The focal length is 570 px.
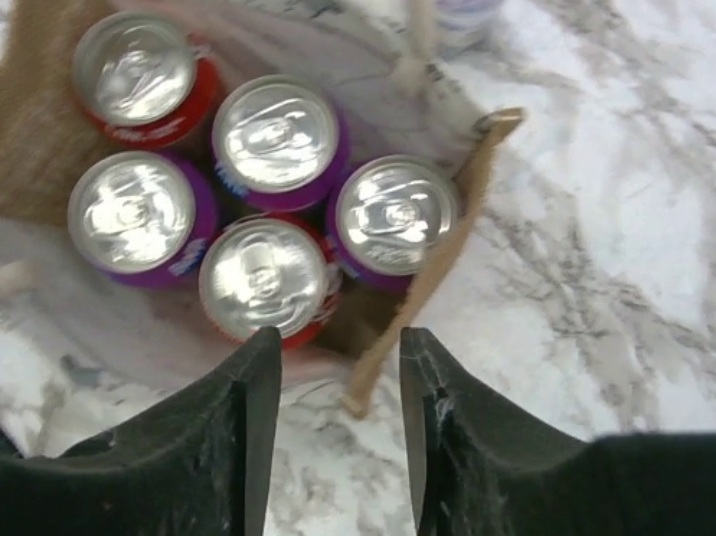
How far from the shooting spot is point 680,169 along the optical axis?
0.371 m

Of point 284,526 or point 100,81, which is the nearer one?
point 100,81

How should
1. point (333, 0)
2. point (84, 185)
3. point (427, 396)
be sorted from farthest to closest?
point (84, 185)
point (333, 0)
point (427, 396)

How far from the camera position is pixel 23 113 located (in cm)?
24.4

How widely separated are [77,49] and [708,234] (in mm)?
383

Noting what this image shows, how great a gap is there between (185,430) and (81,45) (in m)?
0.234

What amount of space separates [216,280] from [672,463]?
23.0 cm

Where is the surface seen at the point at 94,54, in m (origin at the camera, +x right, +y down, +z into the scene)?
(-0.119, -0.096, 0.255)

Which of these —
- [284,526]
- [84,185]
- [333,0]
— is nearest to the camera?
[333,0]

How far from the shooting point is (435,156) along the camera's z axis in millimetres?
280

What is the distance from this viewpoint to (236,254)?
0.249m

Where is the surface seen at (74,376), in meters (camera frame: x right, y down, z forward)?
(-0.109, 0.042, 0.218)

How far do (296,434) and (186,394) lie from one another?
0.899 ft

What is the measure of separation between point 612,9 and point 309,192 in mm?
270

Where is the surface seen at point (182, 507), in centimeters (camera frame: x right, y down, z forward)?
(-2.0, 2.8, 6.5)

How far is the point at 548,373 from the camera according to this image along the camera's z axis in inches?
14.23

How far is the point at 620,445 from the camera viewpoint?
3.5cm

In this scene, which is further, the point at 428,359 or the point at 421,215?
the point at 421,215

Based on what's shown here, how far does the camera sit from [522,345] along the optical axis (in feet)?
1.190

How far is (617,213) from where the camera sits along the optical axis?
369mm

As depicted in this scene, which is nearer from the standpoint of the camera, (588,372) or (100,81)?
(100,81)

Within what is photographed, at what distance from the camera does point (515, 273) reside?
0.366 m

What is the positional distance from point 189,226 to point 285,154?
0.054m
